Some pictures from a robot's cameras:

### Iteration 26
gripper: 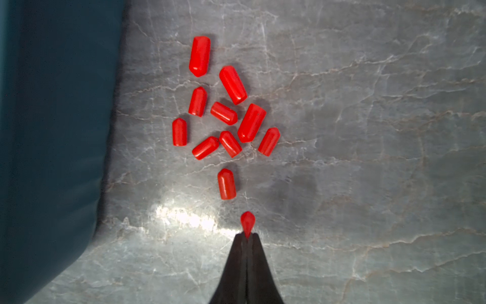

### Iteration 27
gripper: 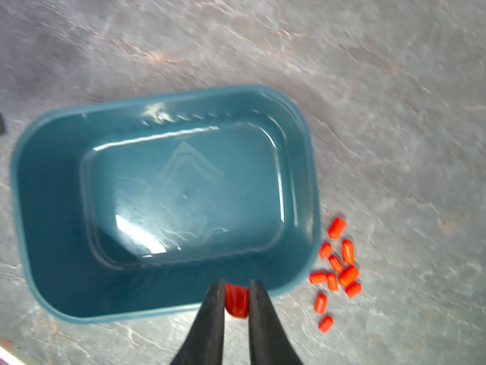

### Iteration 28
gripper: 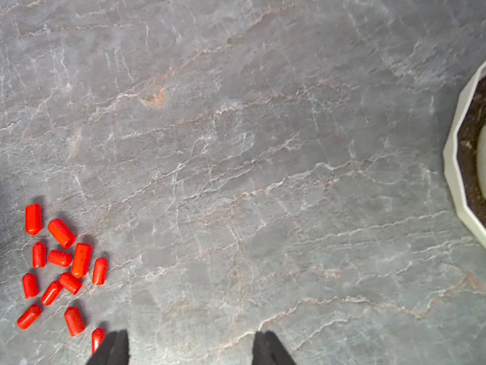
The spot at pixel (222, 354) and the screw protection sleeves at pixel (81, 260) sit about 12 centimetres from each other.
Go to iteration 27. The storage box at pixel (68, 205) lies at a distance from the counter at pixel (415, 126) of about 39 centimetres.
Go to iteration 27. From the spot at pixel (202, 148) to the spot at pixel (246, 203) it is 8 centimetres.
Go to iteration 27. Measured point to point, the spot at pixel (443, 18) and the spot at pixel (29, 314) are 57 centimetres apart.
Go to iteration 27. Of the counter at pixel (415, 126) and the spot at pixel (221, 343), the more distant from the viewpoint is the counter at pixel (415, 126).
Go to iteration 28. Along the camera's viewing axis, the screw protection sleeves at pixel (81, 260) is 22 centimetres out.
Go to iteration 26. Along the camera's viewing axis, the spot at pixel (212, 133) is 12 centimetres out.
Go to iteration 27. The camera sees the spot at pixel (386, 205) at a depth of 25 centimetres.
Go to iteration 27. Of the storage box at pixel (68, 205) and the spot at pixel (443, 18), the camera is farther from the spot at pixel (443, 18).
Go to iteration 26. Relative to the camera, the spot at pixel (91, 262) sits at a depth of 13 centimetres.
